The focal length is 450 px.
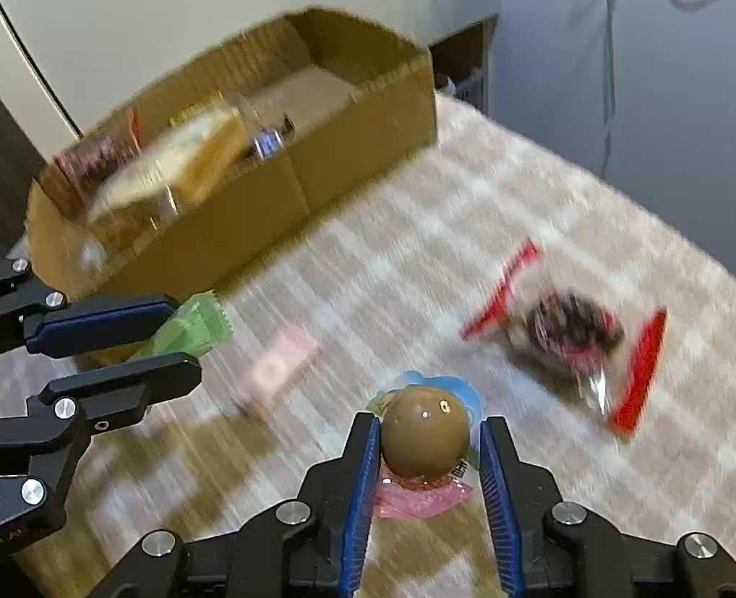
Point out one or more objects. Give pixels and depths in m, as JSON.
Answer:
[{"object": "brown ball snack", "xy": [426, 431], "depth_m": 0.113}]

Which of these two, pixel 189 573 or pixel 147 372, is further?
pixel 147 372

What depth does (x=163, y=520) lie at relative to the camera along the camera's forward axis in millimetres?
185

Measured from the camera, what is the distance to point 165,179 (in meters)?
0.224

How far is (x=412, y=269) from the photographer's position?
231 millimetres

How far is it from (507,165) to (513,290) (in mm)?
103

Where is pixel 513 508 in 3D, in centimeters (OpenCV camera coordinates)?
(2.8, 4.2, 7.8)

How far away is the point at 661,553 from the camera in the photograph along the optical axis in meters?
0.061

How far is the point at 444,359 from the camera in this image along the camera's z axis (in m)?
0.203

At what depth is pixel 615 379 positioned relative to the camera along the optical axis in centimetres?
17.3

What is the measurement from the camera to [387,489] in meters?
0.121

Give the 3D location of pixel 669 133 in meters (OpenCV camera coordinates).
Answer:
(0.432, -0.251, 0.509)

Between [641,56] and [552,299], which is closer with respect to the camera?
[552,299]

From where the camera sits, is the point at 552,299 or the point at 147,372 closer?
the point at 147,372

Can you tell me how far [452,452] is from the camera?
0.374ft

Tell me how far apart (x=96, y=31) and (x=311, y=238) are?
12.19 inches

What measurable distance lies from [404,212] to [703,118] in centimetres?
51.3
